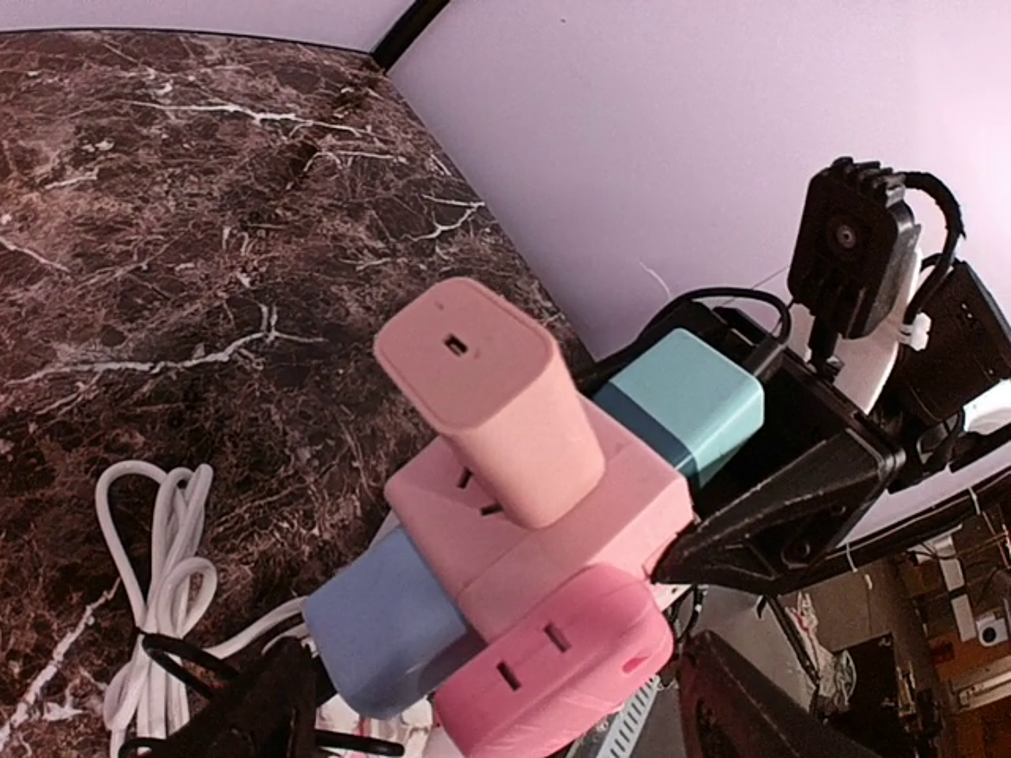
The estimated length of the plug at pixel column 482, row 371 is 5.8 centimeters.
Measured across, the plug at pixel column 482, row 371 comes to 2.5 centimeters.
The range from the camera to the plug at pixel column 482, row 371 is 9.8 centimeters.
